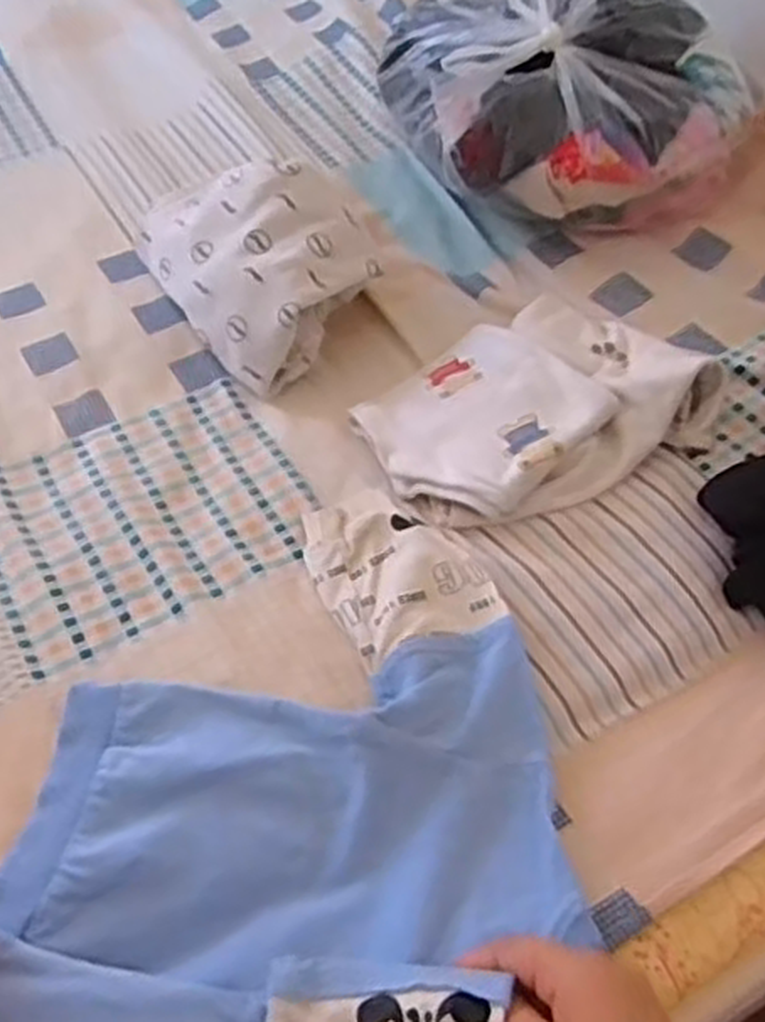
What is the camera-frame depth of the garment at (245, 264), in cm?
78.0
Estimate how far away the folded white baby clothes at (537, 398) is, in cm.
69.3
